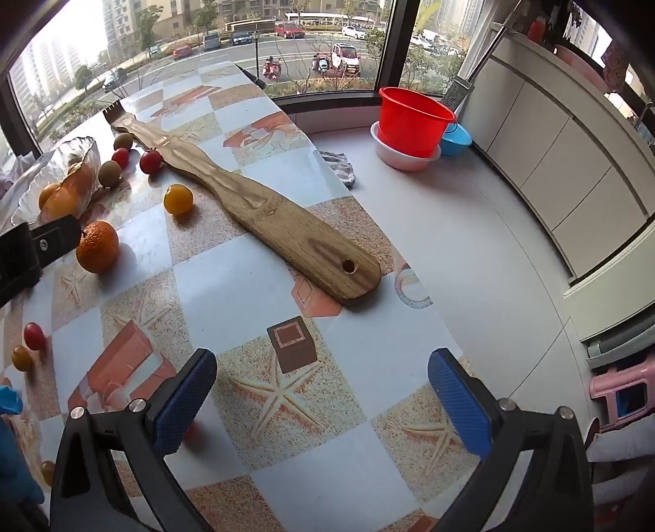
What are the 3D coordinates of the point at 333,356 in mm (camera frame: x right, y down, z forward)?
(6, 38, 121)

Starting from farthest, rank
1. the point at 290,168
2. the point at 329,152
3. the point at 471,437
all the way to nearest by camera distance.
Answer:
the point at 329,152 > the point at 290,168 > the point at 471,437

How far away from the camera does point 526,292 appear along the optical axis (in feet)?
2.563

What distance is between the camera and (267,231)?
0.458 ft

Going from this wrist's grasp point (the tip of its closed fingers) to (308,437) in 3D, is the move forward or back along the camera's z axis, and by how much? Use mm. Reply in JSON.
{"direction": "back", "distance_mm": 26}

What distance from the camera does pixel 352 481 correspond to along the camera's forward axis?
92mm

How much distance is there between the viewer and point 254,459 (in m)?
0.096

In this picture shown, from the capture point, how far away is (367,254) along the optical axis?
137mm

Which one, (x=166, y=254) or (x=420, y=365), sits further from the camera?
(x=166, y=254)

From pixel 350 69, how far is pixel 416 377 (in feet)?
4.700

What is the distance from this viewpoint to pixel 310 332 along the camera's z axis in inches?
4.98

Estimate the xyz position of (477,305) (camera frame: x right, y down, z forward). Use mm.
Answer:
(543, 90, 748)

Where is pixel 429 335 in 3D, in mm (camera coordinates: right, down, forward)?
(59, 30, 126)

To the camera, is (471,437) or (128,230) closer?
(471,437)

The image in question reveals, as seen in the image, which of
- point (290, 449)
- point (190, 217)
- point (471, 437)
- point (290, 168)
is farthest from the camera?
point (290, 168)

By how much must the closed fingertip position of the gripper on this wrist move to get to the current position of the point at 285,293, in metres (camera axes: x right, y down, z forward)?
(-0.021, -0.029, 0.006)

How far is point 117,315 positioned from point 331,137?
1.210 meters

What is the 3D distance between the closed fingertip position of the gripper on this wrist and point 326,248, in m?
0.054

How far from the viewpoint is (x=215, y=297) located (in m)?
0.132

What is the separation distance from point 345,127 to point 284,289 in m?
1.266

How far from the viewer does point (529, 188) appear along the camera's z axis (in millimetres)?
920

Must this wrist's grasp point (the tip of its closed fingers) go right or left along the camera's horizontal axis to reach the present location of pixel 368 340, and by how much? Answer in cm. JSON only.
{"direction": "right", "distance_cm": 2.3}

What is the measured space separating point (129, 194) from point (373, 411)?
0.246m

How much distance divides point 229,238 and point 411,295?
0.114m

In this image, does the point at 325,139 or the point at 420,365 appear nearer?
the point at 420,365

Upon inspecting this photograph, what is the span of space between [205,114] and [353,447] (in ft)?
1.070

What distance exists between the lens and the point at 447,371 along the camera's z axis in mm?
90
